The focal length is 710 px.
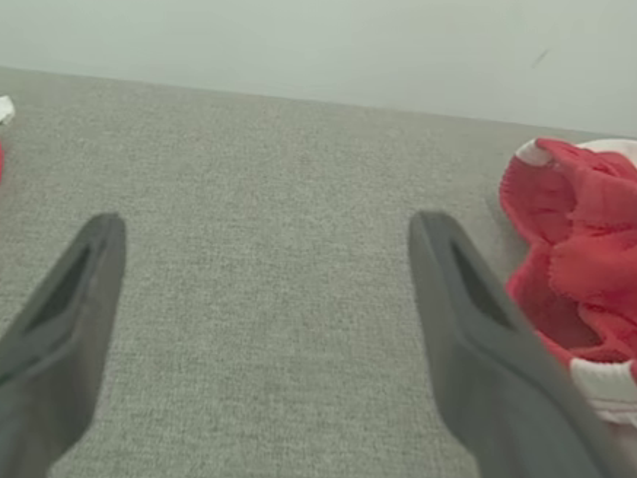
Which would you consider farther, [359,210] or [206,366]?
[359,210]

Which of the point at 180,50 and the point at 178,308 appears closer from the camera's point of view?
the point at 178,308

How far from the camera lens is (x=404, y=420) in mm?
243

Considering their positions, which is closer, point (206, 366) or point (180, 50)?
point (206, 366)

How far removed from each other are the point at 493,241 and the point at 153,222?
0.154m

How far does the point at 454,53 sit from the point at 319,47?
11.9cm

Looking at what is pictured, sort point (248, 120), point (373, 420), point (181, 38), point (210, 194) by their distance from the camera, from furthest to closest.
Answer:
point (181, 38) → point (248, 120) → point (210, 194) → point (373, 420)

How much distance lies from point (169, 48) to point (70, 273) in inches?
21.94

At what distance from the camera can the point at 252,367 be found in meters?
0.249

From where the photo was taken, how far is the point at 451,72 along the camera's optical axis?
2.124 feet

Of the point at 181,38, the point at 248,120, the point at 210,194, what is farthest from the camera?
the point at 181,38

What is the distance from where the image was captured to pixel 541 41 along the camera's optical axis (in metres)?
0.638

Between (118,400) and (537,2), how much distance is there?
1.741 feet

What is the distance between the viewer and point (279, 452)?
225mm

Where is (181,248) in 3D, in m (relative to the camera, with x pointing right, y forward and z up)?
(-0.057, 0.296, -0.004)

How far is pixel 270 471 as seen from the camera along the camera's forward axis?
220 millimetres

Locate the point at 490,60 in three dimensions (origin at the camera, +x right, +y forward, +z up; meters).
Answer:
(0.154, 0.645, 0.160)

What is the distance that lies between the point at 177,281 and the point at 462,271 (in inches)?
7.60

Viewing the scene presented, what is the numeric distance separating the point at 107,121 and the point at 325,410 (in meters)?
0.229

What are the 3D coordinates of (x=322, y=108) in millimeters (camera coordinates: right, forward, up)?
(3, 450, 83)

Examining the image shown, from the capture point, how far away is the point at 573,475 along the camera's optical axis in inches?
2.88

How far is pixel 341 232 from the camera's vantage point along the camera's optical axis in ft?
1.059

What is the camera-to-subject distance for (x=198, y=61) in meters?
0.621
